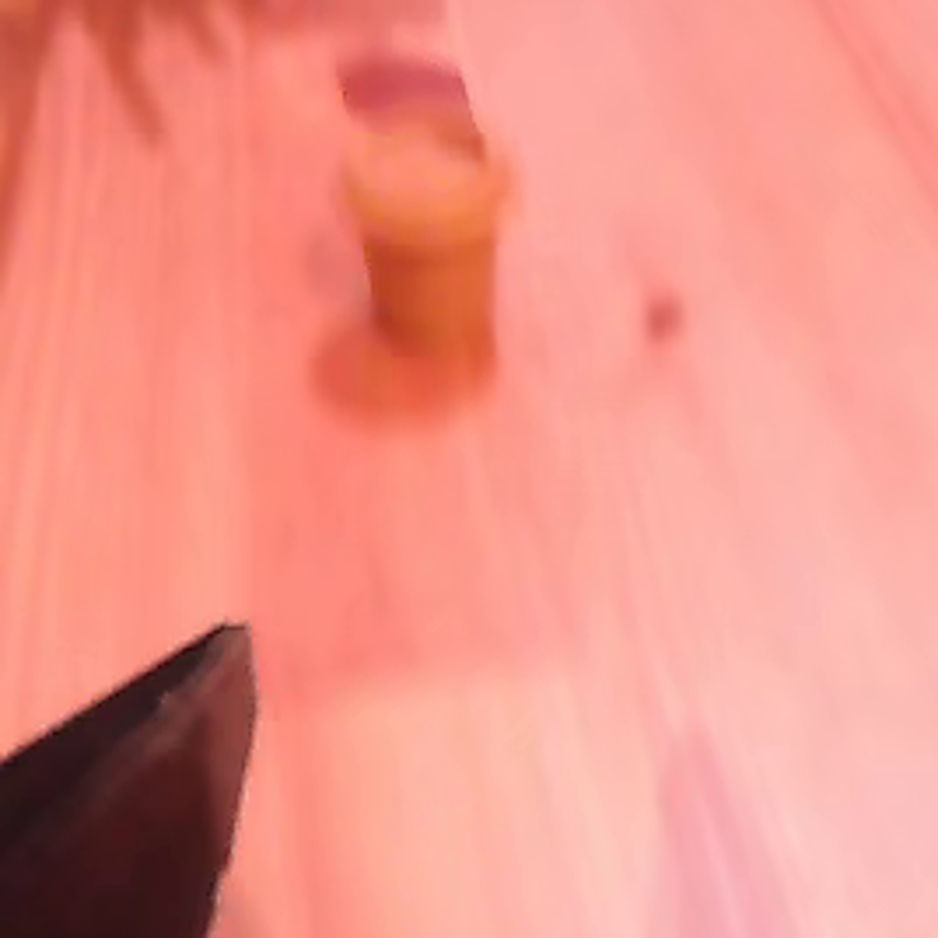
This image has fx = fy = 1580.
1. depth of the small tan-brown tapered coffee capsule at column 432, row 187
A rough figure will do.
Approximately 25 centimeters.
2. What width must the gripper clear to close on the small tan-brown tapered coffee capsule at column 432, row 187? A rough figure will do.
Close to 2 centimeters.
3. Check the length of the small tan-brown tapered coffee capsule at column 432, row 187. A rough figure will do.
Roughly 4 centimeters at its longest.
